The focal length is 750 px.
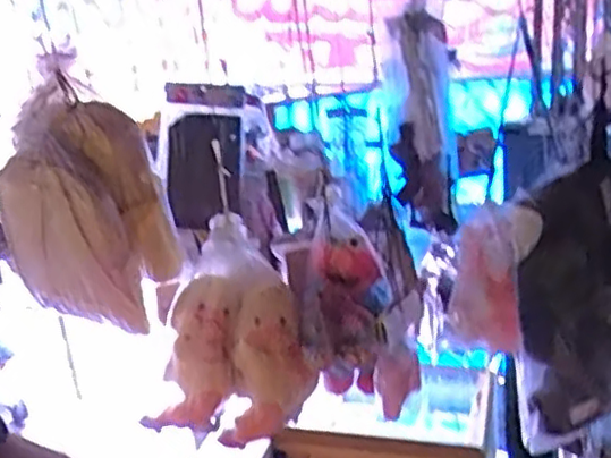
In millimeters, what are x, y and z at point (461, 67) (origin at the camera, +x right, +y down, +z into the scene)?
(595, -615, 2860)

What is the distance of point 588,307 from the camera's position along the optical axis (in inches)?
44.86

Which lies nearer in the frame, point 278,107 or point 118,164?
point 118,164

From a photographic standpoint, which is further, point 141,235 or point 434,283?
point 434,283

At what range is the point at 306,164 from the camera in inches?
95.54

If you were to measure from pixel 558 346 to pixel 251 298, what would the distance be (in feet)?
1.828

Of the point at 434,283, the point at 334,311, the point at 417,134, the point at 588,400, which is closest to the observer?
the point at 588,400

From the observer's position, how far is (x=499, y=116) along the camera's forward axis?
8.846 ft

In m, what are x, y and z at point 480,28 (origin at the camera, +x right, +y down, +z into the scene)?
(0.586, -0.672, 2.523)

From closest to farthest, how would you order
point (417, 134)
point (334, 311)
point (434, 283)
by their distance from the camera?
1. point (334, 311)
2. point (417, 134)
3. point (434, 283)

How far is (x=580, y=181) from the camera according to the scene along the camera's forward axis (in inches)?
42.43

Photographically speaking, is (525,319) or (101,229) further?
(101,229)

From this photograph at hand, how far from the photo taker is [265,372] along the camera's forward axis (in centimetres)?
142.6

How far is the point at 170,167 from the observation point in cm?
193.4

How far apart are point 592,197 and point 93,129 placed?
872 mm

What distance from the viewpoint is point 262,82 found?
8.642 feet

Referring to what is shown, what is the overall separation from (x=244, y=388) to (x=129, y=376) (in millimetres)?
249

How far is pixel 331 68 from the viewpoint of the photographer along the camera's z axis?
7.777 ft

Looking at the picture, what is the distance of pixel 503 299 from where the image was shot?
1235 millimetres

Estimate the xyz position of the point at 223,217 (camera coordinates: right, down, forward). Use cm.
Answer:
(-15.1, -2.2, 139.3)

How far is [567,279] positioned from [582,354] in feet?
0.389

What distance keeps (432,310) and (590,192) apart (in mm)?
970

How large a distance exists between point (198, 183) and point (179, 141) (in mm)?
118
